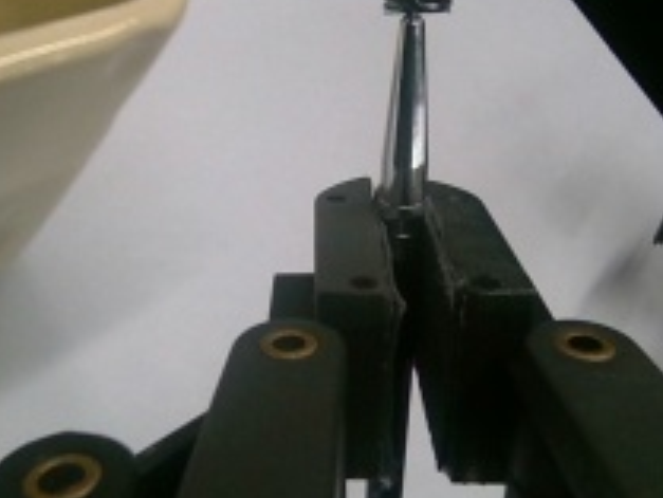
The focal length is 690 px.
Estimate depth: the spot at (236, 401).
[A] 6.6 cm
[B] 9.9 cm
[A] 6.6 cm

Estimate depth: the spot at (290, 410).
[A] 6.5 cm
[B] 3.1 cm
[A] 6.5 cm

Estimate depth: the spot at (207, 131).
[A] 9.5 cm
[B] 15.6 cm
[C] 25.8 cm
[C] 25.8 cm

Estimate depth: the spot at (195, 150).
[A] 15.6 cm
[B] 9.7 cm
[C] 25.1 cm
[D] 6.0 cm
[C] 25.1 cm

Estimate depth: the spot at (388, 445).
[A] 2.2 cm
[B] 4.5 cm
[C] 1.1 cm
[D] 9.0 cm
[D] 9.0 cm

